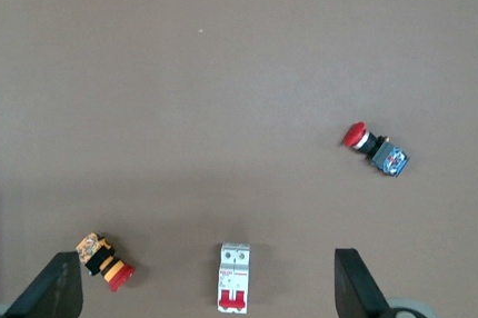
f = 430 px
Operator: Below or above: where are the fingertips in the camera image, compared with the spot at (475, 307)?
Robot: Above.
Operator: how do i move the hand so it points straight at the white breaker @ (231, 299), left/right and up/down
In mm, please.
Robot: 9 mm to the right, 214 mm down.
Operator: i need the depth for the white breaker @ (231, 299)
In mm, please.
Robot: 507 mm.
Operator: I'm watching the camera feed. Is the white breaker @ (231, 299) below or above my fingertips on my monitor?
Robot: Below.
